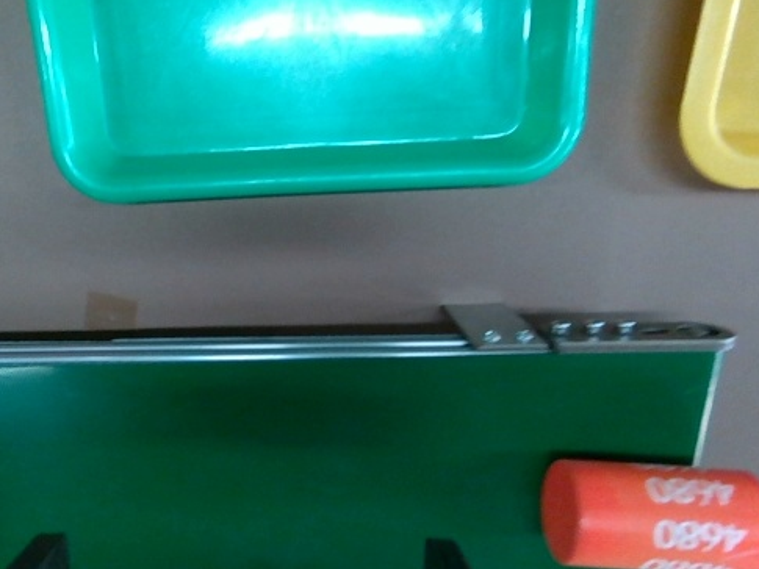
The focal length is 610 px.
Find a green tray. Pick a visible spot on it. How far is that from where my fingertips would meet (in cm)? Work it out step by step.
Where the fingertips would meet: at (252, 554), depth ~ 16.4 cm
Green tray: at (213, 77), depth ~ 30.3 cm
Forward = object depth - fingertip depth = 30.3 - 16.4 = 13.9 cm
Right of the fingertips ~ -2.9 cm
Down from the fingertips ~ -18.9 cm
Distance = sqrt(forward**2 + right**2 + down**2) = sqrt(13.9**2 + (-2.9)**2 + (-18.9)**2) = 23.6 cm
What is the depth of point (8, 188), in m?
0.328
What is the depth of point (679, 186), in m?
0.307
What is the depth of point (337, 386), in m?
0.279
